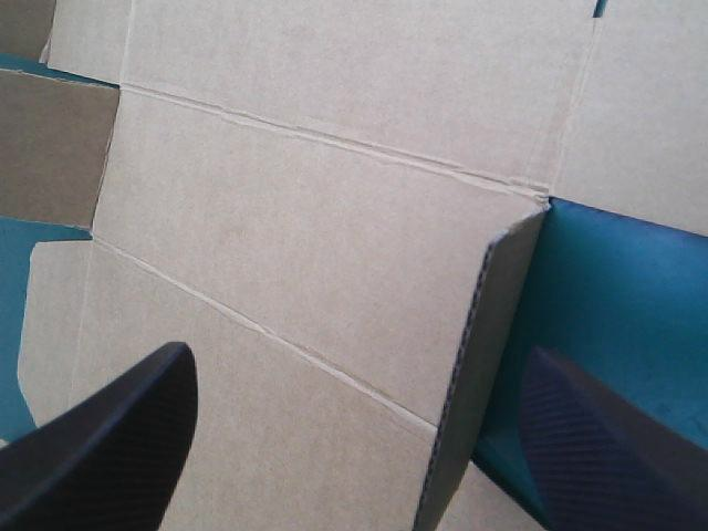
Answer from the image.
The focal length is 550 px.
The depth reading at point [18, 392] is 43.6 cm.
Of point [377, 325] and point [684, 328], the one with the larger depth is point [377, 325].
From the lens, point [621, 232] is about 17.8 cm away.
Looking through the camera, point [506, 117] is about 20.1 cm away.
